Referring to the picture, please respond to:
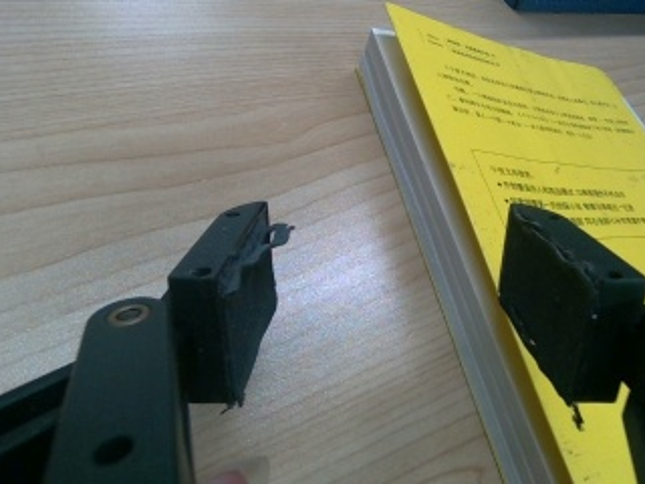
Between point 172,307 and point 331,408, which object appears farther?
point 331,408

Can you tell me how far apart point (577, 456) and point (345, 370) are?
62 millimetres

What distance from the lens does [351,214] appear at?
15.2cm

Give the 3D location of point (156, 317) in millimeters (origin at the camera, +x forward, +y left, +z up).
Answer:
(72, 26, -12)

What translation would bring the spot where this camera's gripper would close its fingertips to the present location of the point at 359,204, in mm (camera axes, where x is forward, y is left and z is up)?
(48, 1, 9)

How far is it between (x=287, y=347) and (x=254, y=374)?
0.037ft

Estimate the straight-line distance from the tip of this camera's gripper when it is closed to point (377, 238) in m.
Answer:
0.04

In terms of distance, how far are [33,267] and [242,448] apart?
7.1cm

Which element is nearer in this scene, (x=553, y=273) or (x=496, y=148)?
(x=553, y=273)

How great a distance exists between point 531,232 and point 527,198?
0.219ft

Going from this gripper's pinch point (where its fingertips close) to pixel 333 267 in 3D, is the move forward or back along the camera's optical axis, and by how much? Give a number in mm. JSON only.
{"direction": "forward", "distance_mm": 33}

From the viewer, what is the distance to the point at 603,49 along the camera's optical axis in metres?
0.27

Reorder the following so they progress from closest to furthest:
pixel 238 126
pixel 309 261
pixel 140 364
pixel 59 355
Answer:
1. pixel 140 364
2. pixel 59 355
3. pixel 309 261
4. pixel 238 126

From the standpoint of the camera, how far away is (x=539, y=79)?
0.633 ft

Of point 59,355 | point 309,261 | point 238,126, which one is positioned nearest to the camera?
point 59,355

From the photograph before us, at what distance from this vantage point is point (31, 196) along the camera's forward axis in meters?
0.13

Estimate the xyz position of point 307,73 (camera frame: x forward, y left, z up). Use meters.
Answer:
(0.184, 0.006, 0.070)

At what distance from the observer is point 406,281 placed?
0.14m

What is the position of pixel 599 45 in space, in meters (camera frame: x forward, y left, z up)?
(0.274, -0.184, 0.131)

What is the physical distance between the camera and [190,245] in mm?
132

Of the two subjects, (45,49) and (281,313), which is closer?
(281,313)

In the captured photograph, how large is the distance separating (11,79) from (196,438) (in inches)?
4.94

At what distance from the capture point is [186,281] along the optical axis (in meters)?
0.07

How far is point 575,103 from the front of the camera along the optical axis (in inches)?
7.65

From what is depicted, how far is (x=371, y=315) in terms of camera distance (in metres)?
0.13

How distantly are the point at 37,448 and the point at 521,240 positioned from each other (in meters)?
0.09

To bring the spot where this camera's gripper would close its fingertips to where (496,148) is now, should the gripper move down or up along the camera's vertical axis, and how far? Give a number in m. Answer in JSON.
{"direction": "up", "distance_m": 0.029}
